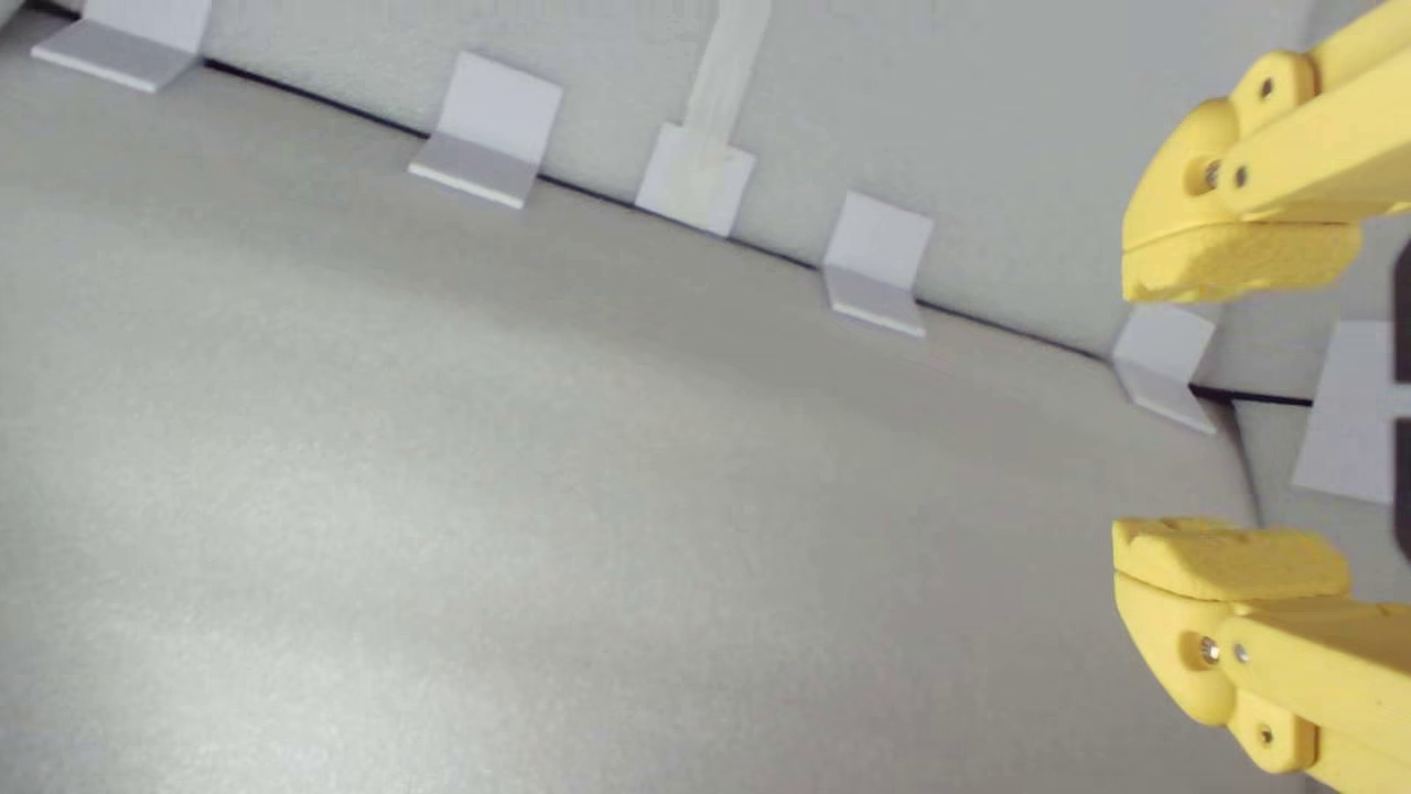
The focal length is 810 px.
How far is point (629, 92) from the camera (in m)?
0.587
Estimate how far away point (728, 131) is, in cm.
59.0
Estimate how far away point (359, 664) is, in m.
0.370
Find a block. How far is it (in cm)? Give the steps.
Location: (482, 152)
Edge pixels: (441, 112), (545, 151)
Size in the image = sqrt((545 - 441)^2 + (151 - 112)^2) = 111 px
True size: about 7.5 cm
Depth = focal length * true size / size in the image = 810 * 7.5 / 111 = 54.7 cm
